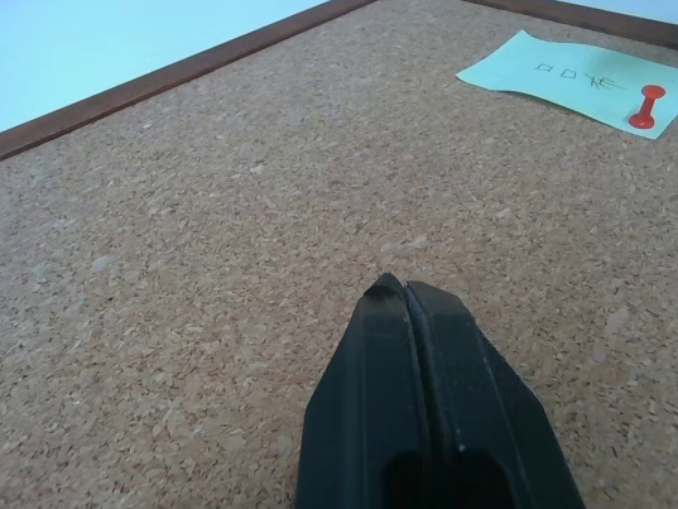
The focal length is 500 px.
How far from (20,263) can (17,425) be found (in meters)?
0.055

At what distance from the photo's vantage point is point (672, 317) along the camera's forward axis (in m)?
0.104

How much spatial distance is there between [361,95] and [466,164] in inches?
2.35

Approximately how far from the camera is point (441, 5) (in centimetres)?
25.1

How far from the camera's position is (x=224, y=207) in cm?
14.9

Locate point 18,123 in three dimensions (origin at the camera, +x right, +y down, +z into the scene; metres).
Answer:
(-0.141, -0.058, 0.222)

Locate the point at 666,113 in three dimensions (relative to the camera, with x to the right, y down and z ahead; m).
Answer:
(0.110, -0.048, 0.159)

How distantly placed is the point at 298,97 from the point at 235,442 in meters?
0.138

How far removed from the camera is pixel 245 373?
10.7 cm

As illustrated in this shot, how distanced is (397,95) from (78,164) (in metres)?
0.118

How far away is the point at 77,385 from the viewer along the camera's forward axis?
11.1cm

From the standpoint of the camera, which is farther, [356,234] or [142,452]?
[356,234]

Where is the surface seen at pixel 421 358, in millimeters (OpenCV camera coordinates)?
(12, 15, 71)

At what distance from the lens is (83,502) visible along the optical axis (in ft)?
0.304

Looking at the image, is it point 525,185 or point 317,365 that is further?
point 525,185

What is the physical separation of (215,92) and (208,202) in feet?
0.245

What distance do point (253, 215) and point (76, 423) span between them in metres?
0.069

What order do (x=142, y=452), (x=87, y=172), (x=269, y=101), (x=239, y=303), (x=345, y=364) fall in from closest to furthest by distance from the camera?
(x=345, y=364), (x=142, y=452), (x=239, y=303), (x=87, y=172), (x=269, y=101)

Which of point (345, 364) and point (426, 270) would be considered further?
point (426, 270)

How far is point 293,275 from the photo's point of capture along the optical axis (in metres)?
0.126

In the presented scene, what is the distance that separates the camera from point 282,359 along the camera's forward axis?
0.357 feet

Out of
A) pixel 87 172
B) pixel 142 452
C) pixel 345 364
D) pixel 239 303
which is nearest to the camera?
pixel 345 364

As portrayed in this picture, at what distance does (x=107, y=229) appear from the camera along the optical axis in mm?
149
